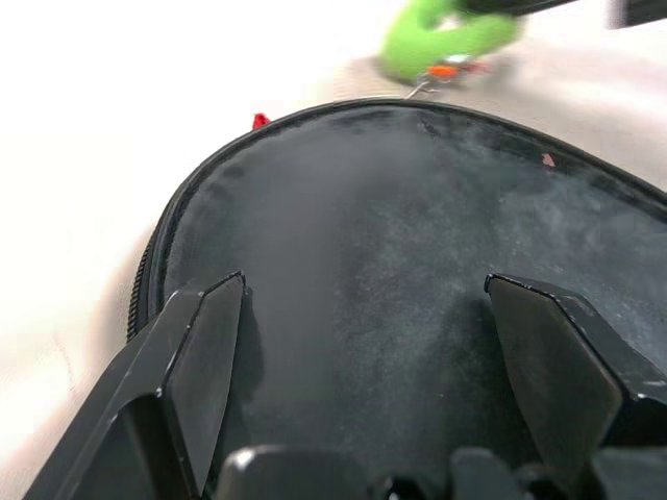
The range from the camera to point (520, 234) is 136 mm.
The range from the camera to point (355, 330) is 105 mm.
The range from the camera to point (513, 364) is 90 mm.
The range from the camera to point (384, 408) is 92 mm.
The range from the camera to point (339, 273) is 117 mm.
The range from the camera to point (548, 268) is 127 mm.
